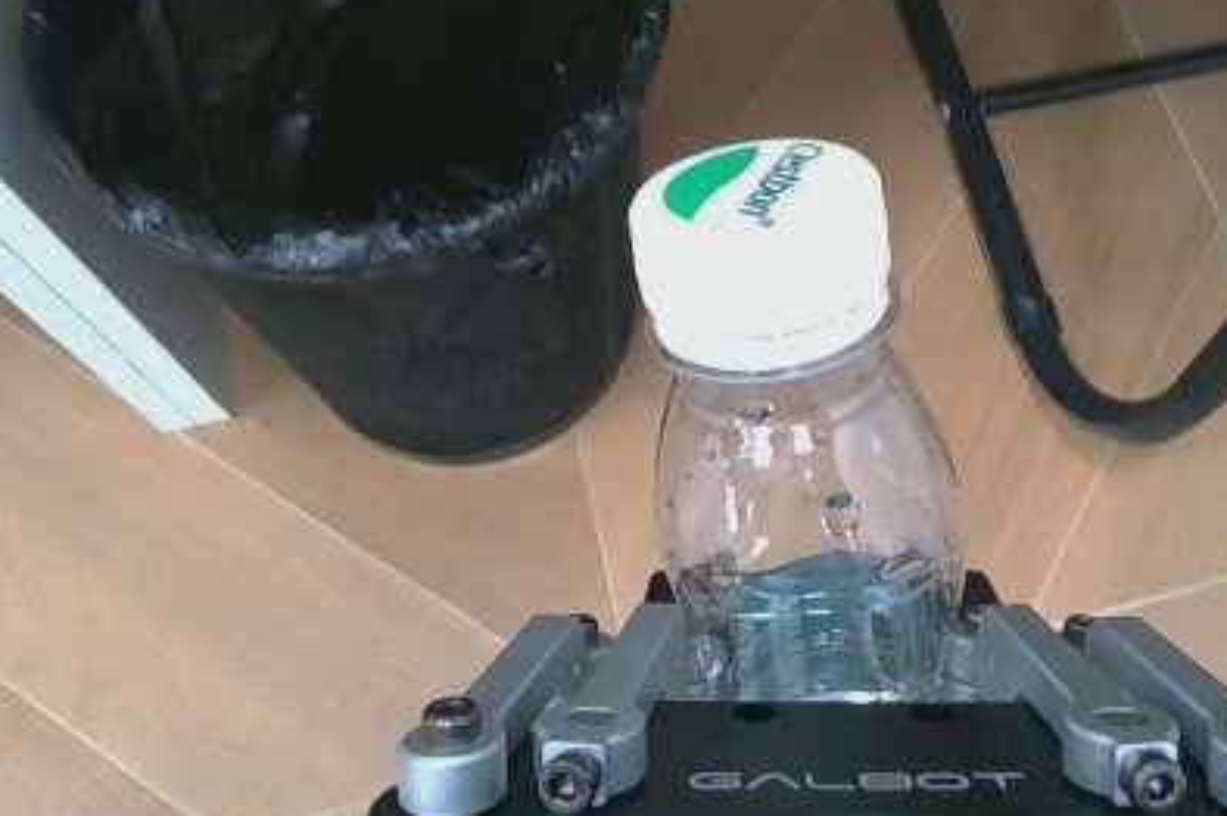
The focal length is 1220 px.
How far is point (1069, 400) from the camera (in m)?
0.663
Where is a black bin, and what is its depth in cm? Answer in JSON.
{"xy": [347, 76], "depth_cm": 62.6}
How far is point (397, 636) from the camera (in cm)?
63.3
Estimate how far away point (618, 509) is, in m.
0.668
